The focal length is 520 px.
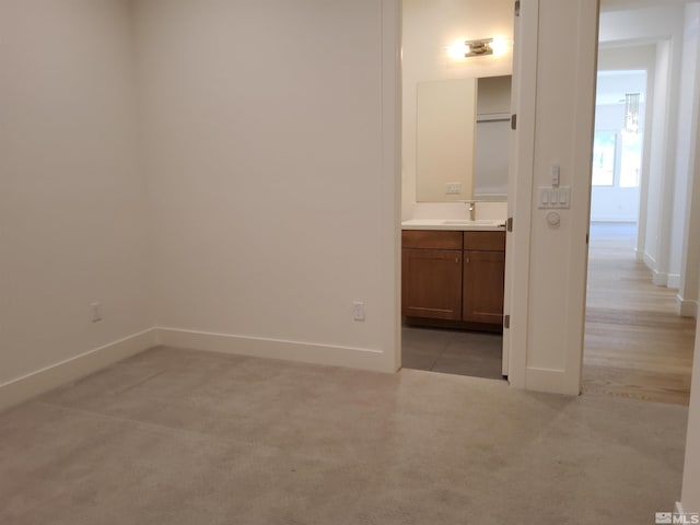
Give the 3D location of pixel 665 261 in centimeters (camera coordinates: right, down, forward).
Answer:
(354, -1, 586)

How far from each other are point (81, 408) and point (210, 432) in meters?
0.82

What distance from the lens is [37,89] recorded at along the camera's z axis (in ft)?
9.58

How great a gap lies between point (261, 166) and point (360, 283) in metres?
1.00

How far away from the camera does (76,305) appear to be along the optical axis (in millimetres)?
3227

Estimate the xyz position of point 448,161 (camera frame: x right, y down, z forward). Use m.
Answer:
(0.86, -0.88, 4.54)

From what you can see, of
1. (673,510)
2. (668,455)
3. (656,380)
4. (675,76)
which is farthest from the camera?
(675,76)

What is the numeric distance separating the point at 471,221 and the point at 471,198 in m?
0.21

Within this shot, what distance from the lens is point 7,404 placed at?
2.79 meters

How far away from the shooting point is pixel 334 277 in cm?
333

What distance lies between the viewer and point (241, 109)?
11.2 feet

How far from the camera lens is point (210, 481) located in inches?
81.0

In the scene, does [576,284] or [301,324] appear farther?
[301,324]

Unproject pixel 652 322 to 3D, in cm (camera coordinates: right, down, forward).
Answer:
(256, 50, 442)

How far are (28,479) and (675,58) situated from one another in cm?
663

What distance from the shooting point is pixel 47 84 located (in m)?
2.97

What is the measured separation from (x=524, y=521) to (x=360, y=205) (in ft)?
6.38

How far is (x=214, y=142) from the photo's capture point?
3.52 metres

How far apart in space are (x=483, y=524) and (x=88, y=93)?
3213 mm

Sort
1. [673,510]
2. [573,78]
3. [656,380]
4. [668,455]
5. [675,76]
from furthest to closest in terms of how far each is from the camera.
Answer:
[675,76] > [656,380] > [573,78] > [668,455] > [673,510]

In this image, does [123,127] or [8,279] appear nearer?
[8,279]

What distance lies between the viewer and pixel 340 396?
288 centimetres

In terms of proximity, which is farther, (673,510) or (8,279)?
(8,279)
